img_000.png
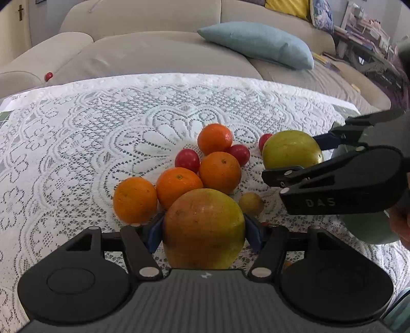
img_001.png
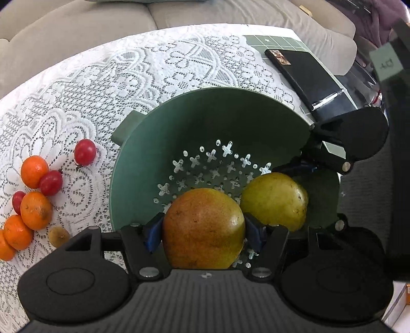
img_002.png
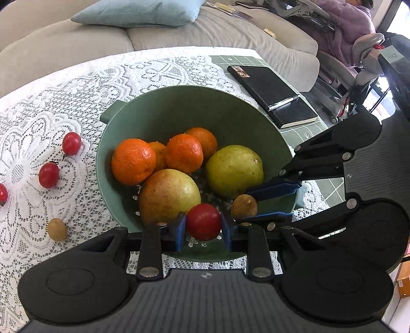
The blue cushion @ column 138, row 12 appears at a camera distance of 42.8 cm.
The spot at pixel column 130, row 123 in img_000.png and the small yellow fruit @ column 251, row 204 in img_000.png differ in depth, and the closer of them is the small yellow fruit @ column 251, row 204 in img_000.png.
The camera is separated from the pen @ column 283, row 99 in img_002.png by 38.1 cm.
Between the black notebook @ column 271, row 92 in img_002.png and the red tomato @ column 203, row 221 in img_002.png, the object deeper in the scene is the black notebook.
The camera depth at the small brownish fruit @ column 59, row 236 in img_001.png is 15.5 cm.
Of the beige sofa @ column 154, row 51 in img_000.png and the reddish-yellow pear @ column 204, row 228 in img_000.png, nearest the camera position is the reddish-yellow pear.
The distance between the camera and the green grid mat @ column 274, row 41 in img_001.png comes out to 37.0 cm.
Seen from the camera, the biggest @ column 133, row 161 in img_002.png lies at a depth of 16.2 cm.
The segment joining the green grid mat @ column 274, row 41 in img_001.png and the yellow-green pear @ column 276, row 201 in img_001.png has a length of 41.9 cm.
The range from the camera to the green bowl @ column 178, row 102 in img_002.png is 22.3 cm.
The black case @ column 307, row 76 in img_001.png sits 30.8 cm from the camera.
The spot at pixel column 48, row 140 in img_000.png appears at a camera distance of 23.2 cm.
